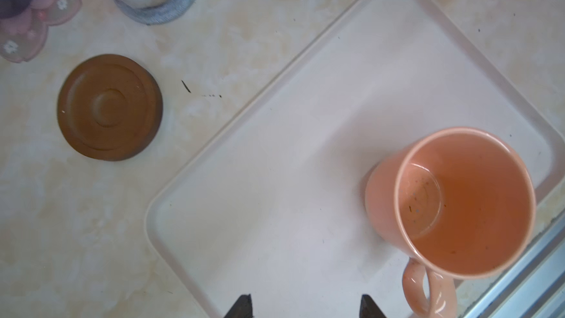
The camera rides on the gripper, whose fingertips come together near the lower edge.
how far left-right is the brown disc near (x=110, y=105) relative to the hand left: 21.0 centimetres
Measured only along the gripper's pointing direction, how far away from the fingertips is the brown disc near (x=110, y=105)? about 18.9 centimetres
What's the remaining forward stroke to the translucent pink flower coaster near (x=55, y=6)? about 25.1 centimetres
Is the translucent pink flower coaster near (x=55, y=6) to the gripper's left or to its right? left
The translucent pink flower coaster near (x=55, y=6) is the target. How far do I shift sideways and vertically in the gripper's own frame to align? left: 28.6 centimetres, up: 14.4 centimetres
